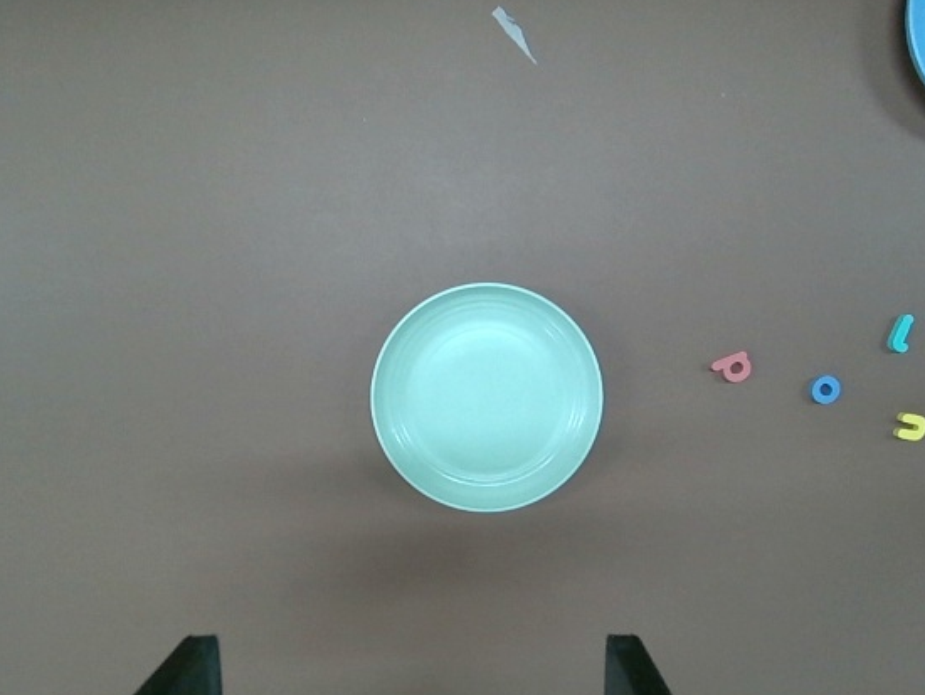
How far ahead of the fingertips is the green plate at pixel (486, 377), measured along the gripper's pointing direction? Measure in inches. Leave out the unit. 16.3
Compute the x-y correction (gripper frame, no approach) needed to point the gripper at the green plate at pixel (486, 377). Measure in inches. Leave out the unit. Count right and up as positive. 1.4, 1.9
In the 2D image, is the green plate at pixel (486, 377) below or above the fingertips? above
